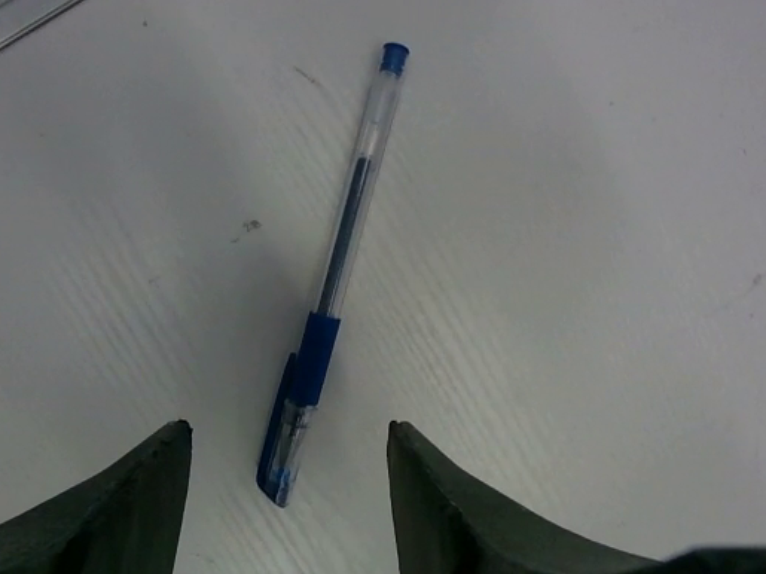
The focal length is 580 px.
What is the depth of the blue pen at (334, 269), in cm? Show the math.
Physical size ≈ 14.9 cm
Edges: (268, 496), (401, 45)
Apparent size = √((401 - 268)² + (496 - 45)²) = 470 px
Depth = focal length · physical size / apparent size = 580 · 14.9 / 470 = 18.4 cm
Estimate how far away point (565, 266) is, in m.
0.192
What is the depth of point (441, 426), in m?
0.198
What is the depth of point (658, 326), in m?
0.197
